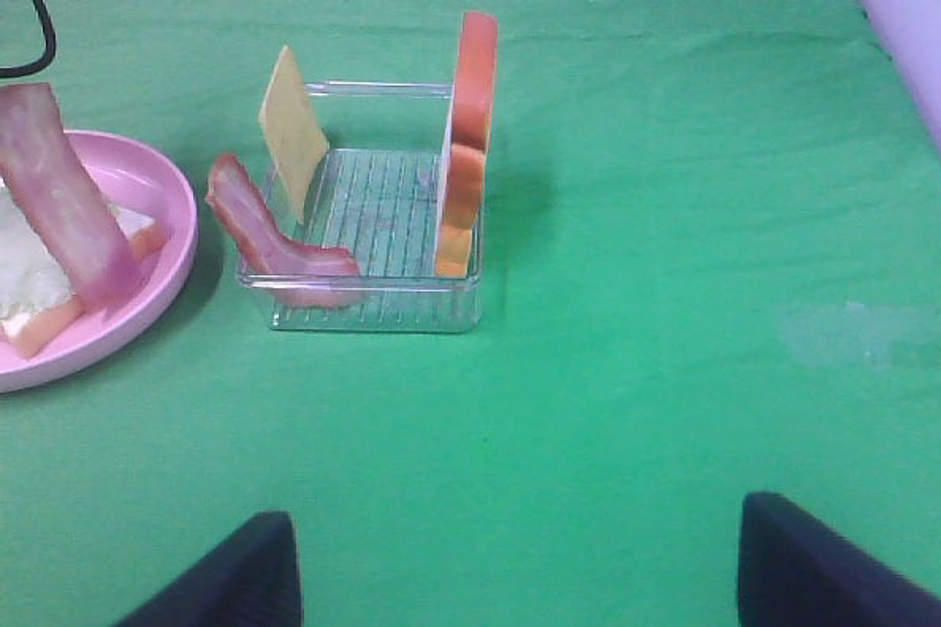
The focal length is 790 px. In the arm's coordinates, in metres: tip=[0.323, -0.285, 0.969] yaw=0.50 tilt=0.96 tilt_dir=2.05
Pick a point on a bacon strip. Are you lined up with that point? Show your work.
Bacon strip: at (51, 186)
Spot straight below the gripper: below the picture
Offset right in the picture ≈ -0.229 m
Offset up in the picture ≈ 0.272 m
Picture right, in the arm's axes = (cos(yaw), sin(yaw)) = (cos(0.50), sin(0.50)) = (0.878, 0.479)
Picture up, in the arm's axes = (-sin(yaw), cos(yaw)) = (-0.479, 0.878)
Move = offset right × picture right + offset up × picture up = -0.229 × (0.878, 0.479) + 0.272 × (-0.479, 0.878) = (-0.331, 0.129) m
New position = tip + move = (0.323, -0.285) + (-0.331, 0.129) = (-0.008, -0.156) m
Length of the move = √((-0.331)² + 0.129²) = 0.355 m
Lined up (within 0.02 m)? 0.355 ≥ 0.02, so no
